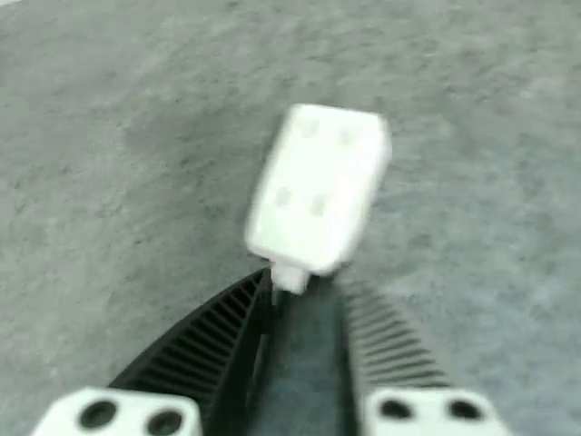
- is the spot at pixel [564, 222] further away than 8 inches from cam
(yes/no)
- no
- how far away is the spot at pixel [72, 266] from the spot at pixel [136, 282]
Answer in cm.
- I'd say 3 centimetres.
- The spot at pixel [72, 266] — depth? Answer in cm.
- Roughly 15 centimetres from the viewpoint.
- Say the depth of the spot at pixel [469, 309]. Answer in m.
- The depth is 0.10 metres.
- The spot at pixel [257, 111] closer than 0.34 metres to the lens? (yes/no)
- yes
